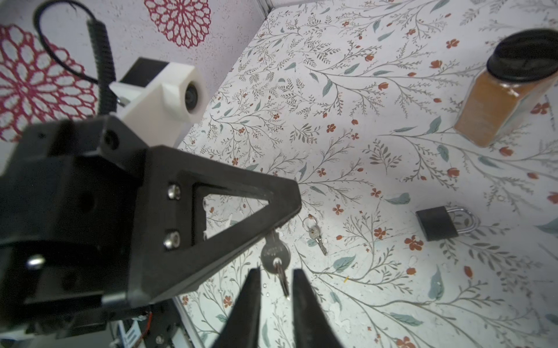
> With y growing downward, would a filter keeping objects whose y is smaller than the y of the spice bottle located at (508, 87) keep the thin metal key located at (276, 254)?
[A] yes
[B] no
B
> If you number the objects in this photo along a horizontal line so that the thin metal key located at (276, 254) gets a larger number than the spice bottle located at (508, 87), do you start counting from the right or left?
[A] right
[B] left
A
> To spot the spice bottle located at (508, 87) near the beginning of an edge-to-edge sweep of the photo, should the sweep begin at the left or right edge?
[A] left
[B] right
B
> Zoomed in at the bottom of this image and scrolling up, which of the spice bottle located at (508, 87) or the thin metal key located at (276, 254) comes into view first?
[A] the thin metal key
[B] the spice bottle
A
